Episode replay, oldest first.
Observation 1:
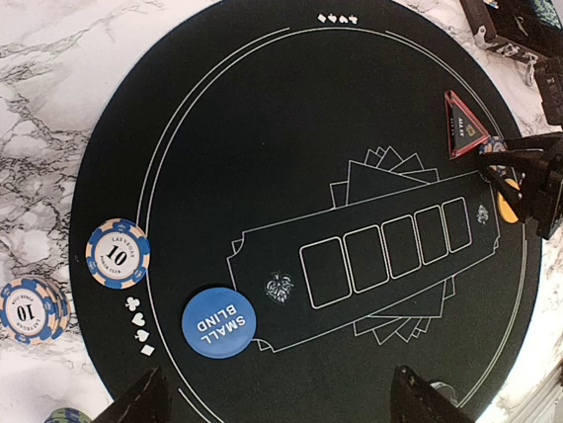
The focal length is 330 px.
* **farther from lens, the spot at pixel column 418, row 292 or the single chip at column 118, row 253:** spot at pixel column 418, row 292
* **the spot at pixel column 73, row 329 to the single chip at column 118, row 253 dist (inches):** 2.6
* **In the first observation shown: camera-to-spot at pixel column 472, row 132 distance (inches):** 11.5
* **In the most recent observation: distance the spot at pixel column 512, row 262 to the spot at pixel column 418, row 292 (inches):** 5.9
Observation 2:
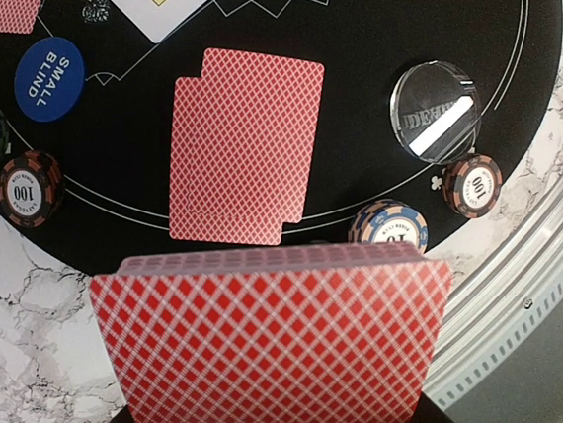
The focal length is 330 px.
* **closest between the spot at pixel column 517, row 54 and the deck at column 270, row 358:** deck at column 270, row 358
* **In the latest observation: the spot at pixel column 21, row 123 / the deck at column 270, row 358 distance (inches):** 7.7
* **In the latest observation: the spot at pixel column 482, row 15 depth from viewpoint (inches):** 6.4
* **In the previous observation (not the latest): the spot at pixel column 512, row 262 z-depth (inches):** 12.1
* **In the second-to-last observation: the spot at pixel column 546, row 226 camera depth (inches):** 8.7
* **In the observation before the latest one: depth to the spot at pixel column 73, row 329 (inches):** 7.1
